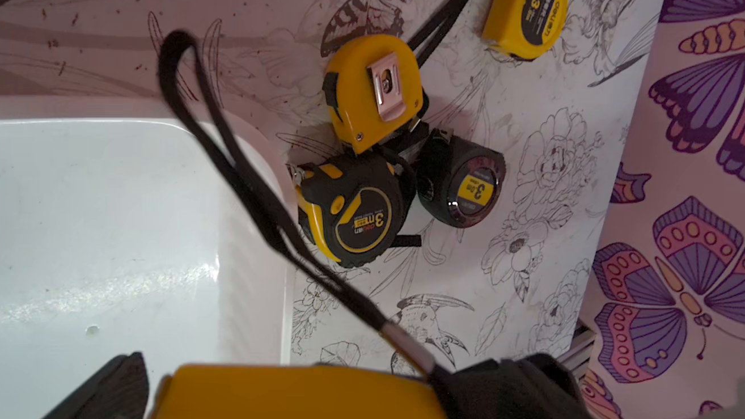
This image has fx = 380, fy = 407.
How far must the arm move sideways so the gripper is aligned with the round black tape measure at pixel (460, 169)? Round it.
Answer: right: 9 centimetres
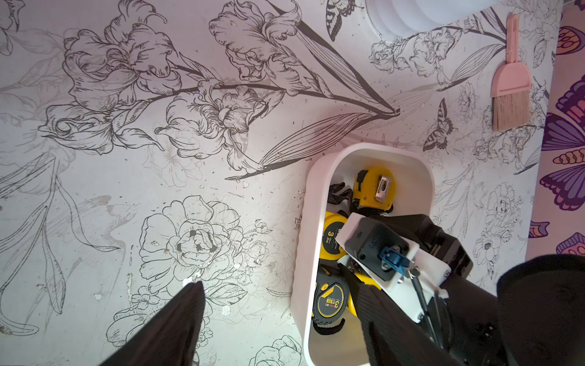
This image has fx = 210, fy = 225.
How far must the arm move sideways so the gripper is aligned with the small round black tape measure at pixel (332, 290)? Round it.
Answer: right: 6 centimetres
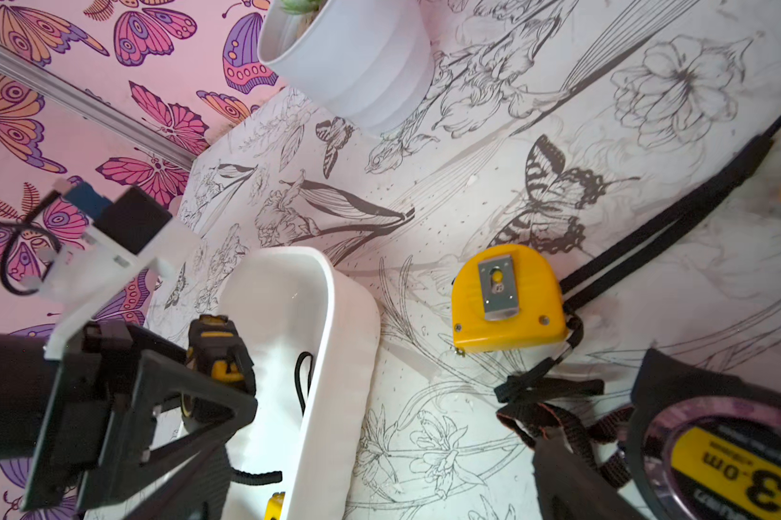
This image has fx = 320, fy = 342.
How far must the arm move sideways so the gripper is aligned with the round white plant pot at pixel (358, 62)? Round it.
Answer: left: 2 centimetres
